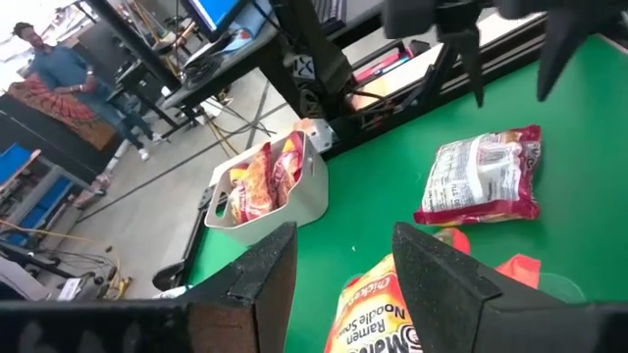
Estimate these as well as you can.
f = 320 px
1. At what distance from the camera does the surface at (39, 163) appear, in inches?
It's 168.8 in away.
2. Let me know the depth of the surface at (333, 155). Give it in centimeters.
Looks like 56.7 cm.
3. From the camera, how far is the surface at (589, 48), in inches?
It's 15.7 in away.
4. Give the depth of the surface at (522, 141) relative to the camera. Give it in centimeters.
The camera is 35.2 cm from the surface at (522, 141).
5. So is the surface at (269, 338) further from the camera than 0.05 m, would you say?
Yes
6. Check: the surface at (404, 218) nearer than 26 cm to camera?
No
